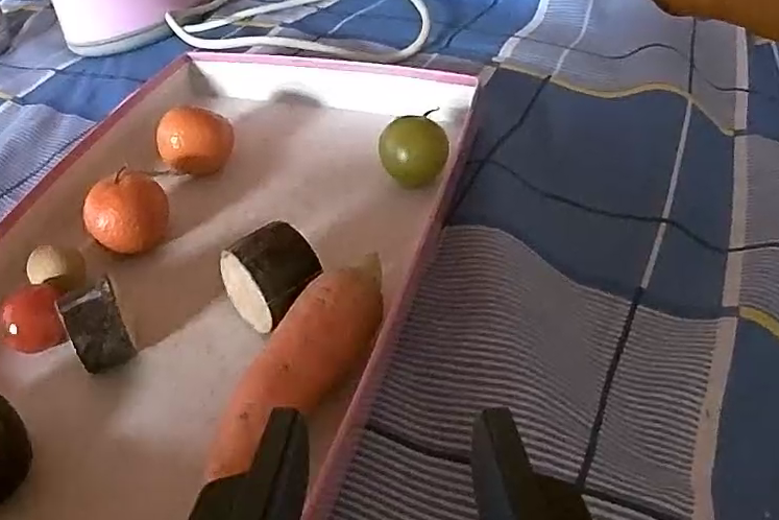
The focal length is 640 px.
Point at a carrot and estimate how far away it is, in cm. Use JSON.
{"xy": [330, 325], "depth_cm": 21.3}
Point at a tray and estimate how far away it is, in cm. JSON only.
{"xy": [121, 442], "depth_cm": 20.9}
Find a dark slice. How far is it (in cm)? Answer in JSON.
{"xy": [272, 263], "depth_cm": 22.8}
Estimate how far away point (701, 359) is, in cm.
22.5
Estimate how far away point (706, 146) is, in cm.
32.6
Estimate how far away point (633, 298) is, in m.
0.26
